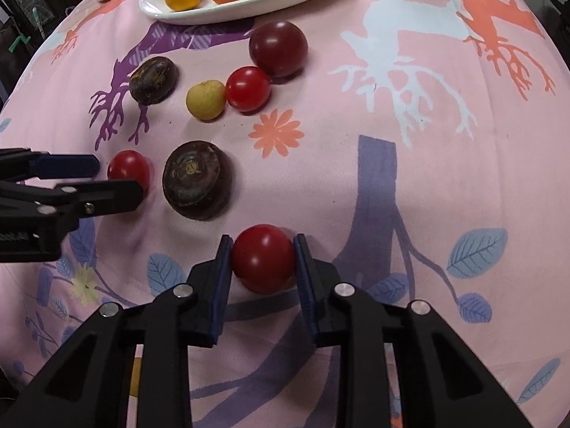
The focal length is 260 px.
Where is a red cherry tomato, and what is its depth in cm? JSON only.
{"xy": [248, 86], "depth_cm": 14.7}
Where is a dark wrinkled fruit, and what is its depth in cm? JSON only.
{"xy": [154, 80], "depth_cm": 16.8}
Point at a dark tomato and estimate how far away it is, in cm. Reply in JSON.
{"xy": [262, 252], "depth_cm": 10.5}
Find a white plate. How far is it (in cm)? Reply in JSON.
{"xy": [151, 1], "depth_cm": 23.1}
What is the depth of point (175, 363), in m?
0.045
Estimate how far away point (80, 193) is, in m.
0.104
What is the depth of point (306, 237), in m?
0.129
